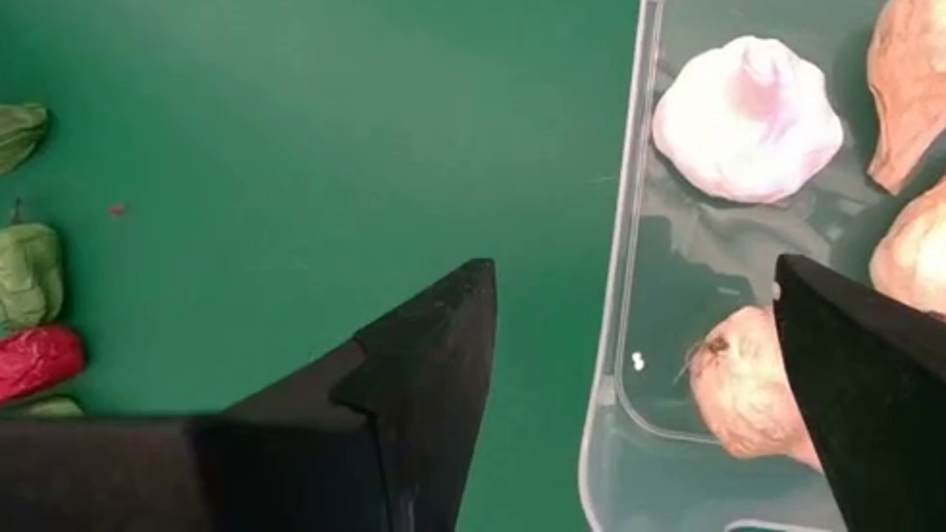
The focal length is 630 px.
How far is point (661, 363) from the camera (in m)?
0.22
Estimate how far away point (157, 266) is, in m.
0.23
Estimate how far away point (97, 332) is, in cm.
22.8
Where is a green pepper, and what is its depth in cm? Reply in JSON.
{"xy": [16, 251], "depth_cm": 21.8}
